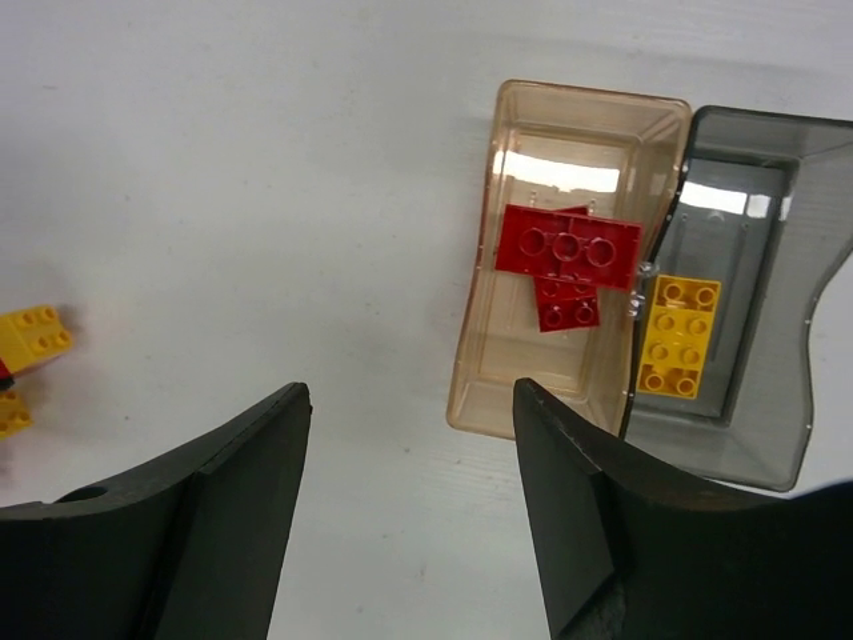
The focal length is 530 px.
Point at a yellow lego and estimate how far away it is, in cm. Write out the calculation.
Pixel: (676, 336)
Edges: (665, 395), (689, 278)
Apparent size = √((689 - 665)² + (395 - 278)²) = 119 px
Actual size ≈ 6.2 cm
Depth = focal length · actual size / apparent size = 530 · 6.2 / 119 = 27.6 cm
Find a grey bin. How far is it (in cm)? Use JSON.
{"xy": [747, 402], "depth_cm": 28.3}
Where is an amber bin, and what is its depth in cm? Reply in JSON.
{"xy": [533, 367], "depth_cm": 30.7}
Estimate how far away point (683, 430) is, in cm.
30.2
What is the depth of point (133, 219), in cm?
32.7
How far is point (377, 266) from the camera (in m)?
0.310
